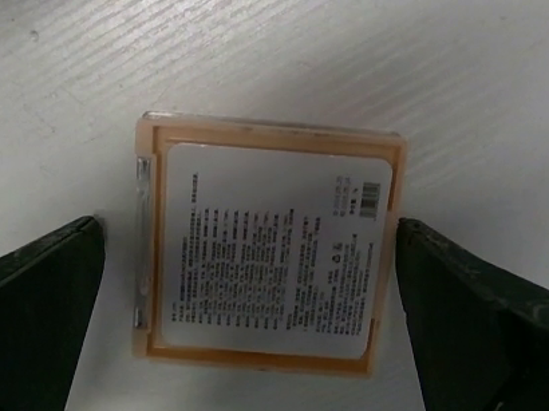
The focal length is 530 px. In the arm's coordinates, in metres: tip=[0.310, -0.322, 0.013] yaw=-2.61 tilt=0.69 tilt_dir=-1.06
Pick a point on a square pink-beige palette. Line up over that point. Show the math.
Square pink-beige palette: at (271, 255)
Where the gripper would land: (246, 230)
Offset right in the picture ≈ 0.007 m
Offset up in the picture ≈ -0.006 m
Picture right, in the arm's axes = (cos(yaw), sin(yaw)) = (cos(-2.61), sin(-2.61)) = (-0.862, -0.507)
Picture up, in the arm's axes = (-sin(yaw), cos(yaw)) = (0.507, -0.862)
Move = offset right × picture right + offset up × picture up = 0.007 × (-0.862, -0.507) + (-0.006) × (0.507, -0.862) = (-0.009, 0.002) m
Target = tip + move = (0.310, -0.322) + (-0.009, 0.002) = (0.301, -0.320) m
Length of the move = √((-0.009)² + 0.002²) = 0.009 m
Lined up before the move (within 0.02 m)? 0.009 < 0.02, so yes
